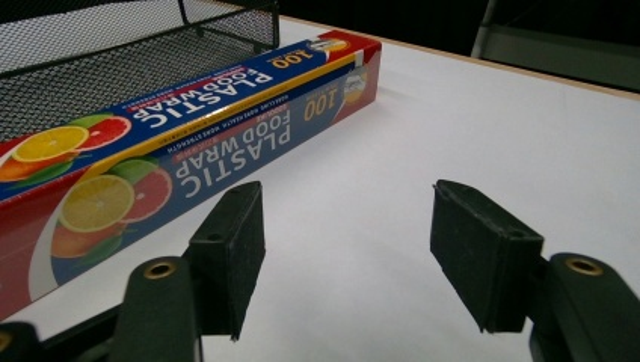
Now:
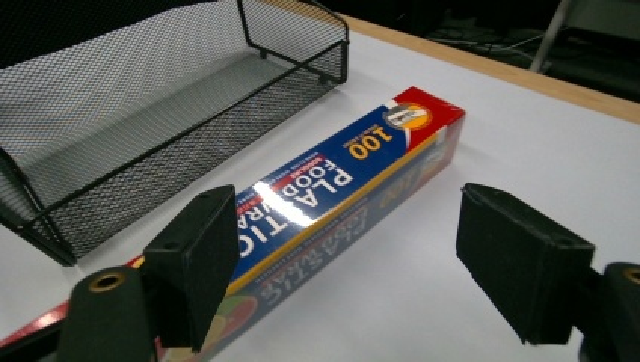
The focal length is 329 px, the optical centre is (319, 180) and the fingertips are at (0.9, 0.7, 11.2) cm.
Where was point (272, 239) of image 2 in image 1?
[187, 115]
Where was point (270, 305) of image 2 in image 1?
[188, 200]
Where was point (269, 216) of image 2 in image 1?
[187, 102]
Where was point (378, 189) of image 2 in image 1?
[298, 90]
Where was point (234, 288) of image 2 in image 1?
[142, 151]
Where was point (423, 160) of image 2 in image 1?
[343, 79]
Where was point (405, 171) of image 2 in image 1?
[326, 82]
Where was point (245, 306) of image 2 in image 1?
[157, 183]
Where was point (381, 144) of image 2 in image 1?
[302, 59]
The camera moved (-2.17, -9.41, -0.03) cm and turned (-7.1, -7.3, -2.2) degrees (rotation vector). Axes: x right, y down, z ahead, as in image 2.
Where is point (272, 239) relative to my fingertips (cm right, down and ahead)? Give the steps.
In image 1: (187, 115)
Lens distortion: small
With the camera's turn undone = (187, 115) rotated by (7.1, 7.3, 2.2) degrees = (233, 71)
Shift in y = 71 - 239 = -168 px
Pixels from centre = 71 - 180 = -109 px
Depth = (focal length · move down - pixels from centre · move ahead) / shift = (329 · (-9.41) - (-109) · (-0.03)) / (-168) = (-3095.89 - 3.27) / (-168) = -3099.16 / (-168) = 18.4 cm
Right of the camera = (x - centre x) · depth / focal length = (272 - 319) · 18.4 / 329 = -2.6 cm
Down from the camera = (y - centre y) · depth / focal length = (239 - 180) · 18.4 / 329 = 3.3 cm
From the fingertips = (right, down, depth) - fingertips = (-2.6, 3.3, 18.4) - (0.9, 0.7, 11.2) = (-3.5, 2.6, 7.2) cm
Between the fingers? no
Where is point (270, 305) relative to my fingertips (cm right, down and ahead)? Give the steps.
In image 1: (188, 200)
Lens distortion: small
With the camera's turn undone = (188, 200) rotated by (7.1, 7.3, 2.2) degrees = (235, 155)
Shift in y = 155 - 305 = -150 px
Pixels from centre = 155 - 180 = -25 px
Depth = (focal length · move down - pixels from centre · move ahead) / shift = (329 · (-9.41) - (-25) · (-0.03)) / (-150) = (-3095.89 - 0.75) / (-150) = -3096.64 / (-150) = 20.6 cm
Right of the camera = (x - centre x) · depth / focal length = (270 - 319) · 20.6 / 329 = -3.1 cm
Down from the camera = (y - centre y) · depth / focal length = (305 - 180) · 20.6 / 329 = 7.8 cm
From the fingertips = (right, down, depth) - fingertips = (-3.1, 7.8, 20.6) - (0.9, 0.7, 11.2) = (-4.0, 7.1, 9.4) cm
Between the fingers? no
